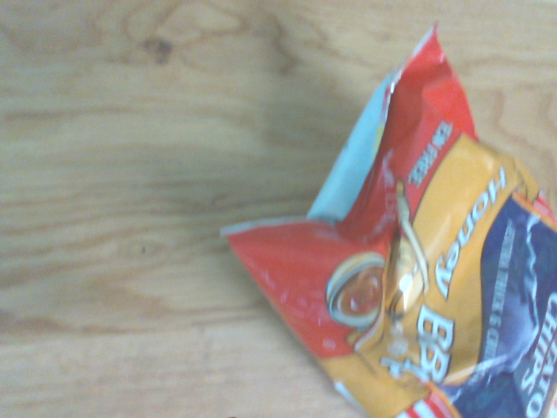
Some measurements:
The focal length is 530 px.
Looking through the camera, pixel 27,41 is about 0.20 m away.
Looking through the camera, pixel 304,165 is about 0.22 m away.
Looking through the camera, pixel 171,278 is about 0.20 m away.
Looking through the camera, pixel 184,293 is about 0.20 m away.
Looking through the camera, pixel 352,104 is about 0.23 m away.
Looking through the camera, pixel 15,251 is about 0.18 m away.
